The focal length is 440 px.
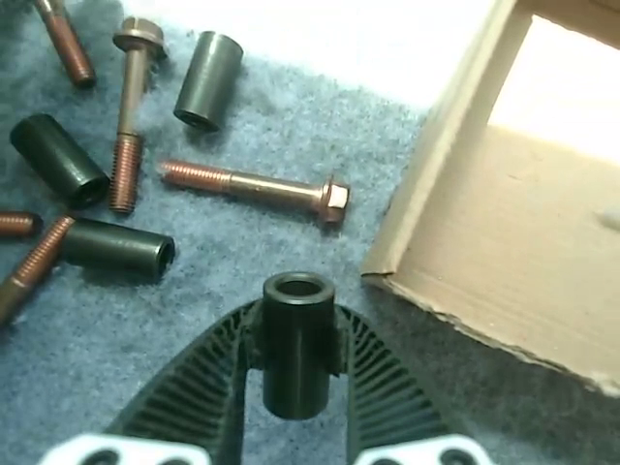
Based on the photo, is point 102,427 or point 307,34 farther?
point 307,34

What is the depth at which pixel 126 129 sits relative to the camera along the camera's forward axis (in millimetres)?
168

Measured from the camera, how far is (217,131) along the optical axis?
0.581ft

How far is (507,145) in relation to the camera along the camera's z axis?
7.00 inches

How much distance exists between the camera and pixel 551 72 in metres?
0.182

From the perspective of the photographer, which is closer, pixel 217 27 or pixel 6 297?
pixel 6 297

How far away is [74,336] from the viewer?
0.166 meters

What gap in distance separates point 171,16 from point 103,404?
15.6cm

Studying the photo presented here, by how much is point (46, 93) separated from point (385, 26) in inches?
5.57

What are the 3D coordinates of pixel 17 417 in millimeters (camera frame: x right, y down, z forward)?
(-113, 69, 162)

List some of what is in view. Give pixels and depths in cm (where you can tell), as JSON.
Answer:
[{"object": "cardboard box", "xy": [436, 183]}, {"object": "black sleeve", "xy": [295, 339], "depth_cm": 10.4}]

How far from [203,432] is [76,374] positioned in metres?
0.113

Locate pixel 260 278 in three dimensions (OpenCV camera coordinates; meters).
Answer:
(-0.024, 0.018, 0.170)

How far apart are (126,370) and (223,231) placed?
0.063 metres

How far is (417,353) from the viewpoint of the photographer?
0.553 feet

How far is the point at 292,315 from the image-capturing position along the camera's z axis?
10.3 centimetres

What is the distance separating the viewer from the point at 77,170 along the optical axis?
160 millimetres
